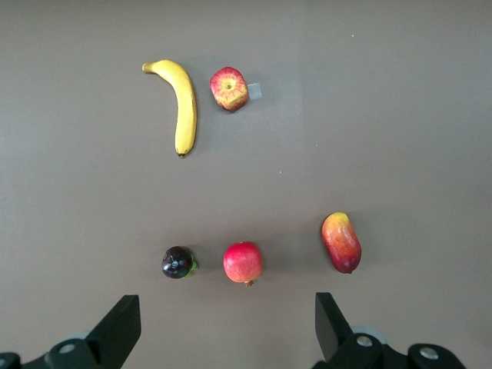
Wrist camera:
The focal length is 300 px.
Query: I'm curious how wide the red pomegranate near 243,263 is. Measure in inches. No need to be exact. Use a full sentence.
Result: For the red pomegranate near 243,263, the width is 3 inches.
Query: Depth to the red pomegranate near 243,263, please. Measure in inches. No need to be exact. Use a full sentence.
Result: The distance from the camera to the red pomegranate near 243,263 comes out to 22 inches.
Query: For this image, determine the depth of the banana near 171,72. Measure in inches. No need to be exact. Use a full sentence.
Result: Looking through the camera, the banana near 171,72 is about 22 inches away.
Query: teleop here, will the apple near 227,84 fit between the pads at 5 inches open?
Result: yes
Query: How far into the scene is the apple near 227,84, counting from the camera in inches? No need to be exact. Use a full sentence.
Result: Relative to the camera, the apple near 227,84 sits at a depth of 21 inches.
